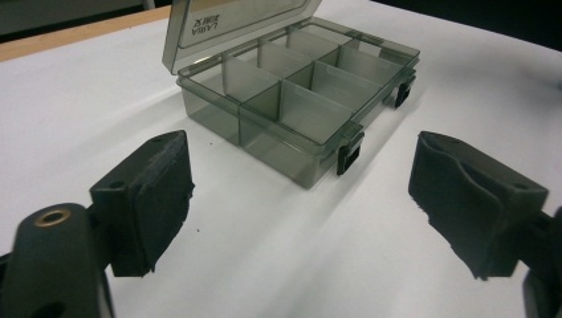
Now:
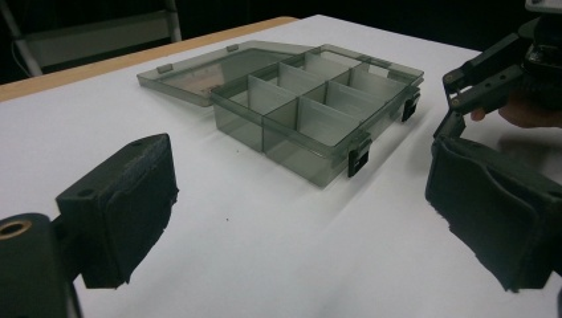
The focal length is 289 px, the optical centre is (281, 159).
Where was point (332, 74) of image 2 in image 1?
[319, 53]
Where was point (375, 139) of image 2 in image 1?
[367, 128]
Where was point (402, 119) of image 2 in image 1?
[395, 104]
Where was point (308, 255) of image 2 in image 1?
[292, 272]
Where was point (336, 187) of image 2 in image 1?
[323, 187]
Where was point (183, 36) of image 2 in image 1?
[157, 3]
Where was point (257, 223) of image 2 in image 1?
[234, 233]
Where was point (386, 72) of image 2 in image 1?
[378, 50]
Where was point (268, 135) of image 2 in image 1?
[245, 127]
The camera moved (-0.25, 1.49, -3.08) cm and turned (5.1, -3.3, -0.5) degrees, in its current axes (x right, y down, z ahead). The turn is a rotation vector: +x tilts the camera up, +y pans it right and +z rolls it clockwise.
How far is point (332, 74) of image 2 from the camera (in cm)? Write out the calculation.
Match in image 1: (319, 53)
Lens distortion: small
With the camera's turn undone = (319, 53) rotated by (-5.1, 3.3, 0.5) degrees = (336, 81)
Disparity in y = 81 − 74 = 7 px, too small to triangulate
Depth ≈ 33.6 cm
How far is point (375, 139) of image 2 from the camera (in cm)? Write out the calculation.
Match in image 1: (367, 128)
Lens distortion: small
With the camera's turn undone = (367, 128) rotated by (-5.1, 3.3, 0.5) degrees = (385, 154)
Disparity in y = 154 − 139 = 15 px
Pixels from centre = 154 − 159 = -5 px
Depth = (focal length × move down − pixels from centre × move ahead) / disparity = (289 × 1.49 − (-5) × (-3.08)) / 15 = (430.61 − 15.4) / 15 = 415.21 / 15 = 27.7 cm
